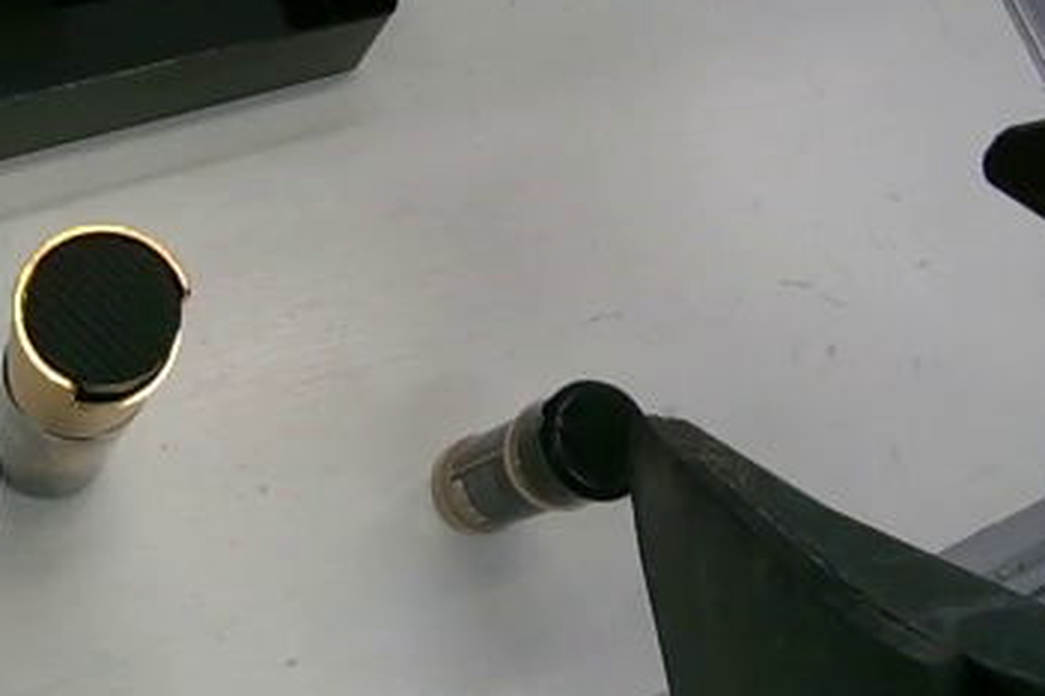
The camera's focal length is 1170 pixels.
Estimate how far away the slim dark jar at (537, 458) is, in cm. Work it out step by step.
Actual span ≈ 3.5 cm
Opposite edges: (525, 409), (551, 510)
Span in pixels = √((551 - 525)² + (510 - 409)²) = 104 px
Depth = focal length · actual span / span in pixels = 1170 · 3.5 / 104 = 39.4 cm
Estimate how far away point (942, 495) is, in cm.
55.5
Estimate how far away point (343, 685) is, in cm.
44.0
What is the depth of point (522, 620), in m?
0.47
